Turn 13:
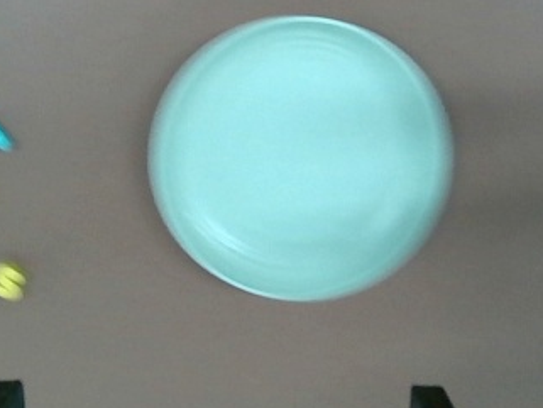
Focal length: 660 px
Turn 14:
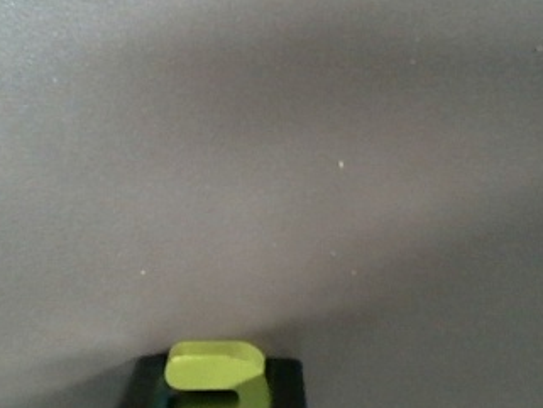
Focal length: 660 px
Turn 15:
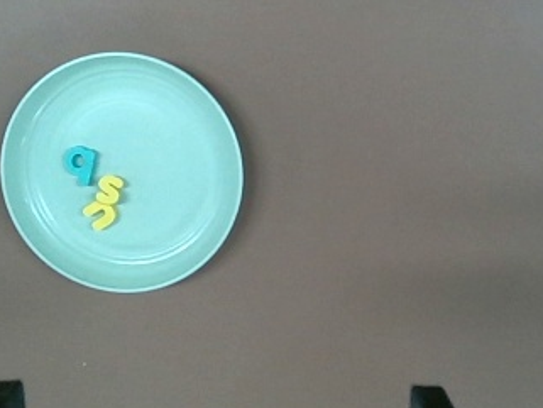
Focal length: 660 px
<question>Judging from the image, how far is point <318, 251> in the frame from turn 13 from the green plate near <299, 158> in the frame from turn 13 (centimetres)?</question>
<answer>About 7.1 centimeters, straight-line.</answer>
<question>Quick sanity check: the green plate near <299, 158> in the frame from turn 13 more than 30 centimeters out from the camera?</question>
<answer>yes</answer>
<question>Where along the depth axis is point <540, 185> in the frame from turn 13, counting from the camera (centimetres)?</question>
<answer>I'd say 48.0 centimeters.</answer>
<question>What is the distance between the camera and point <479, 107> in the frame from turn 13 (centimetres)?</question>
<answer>Roughly 46.1 centimeters from the viewpoint.</answer>
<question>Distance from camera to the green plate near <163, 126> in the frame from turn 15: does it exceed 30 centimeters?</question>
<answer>yes</answer>
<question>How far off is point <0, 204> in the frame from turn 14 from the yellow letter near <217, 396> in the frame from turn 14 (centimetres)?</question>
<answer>Approximately 6.7 centimeters.</answer>
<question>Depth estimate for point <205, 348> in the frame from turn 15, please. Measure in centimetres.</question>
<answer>Roughly 59.2 centimeters from the viewpoint.</answer>
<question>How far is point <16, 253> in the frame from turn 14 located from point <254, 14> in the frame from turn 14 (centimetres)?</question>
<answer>Somewhere around 7.7 centimeters.</answer>
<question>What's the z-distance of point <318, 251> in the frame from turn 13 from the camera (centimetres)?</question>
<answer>48.4 centimeters.</answer>
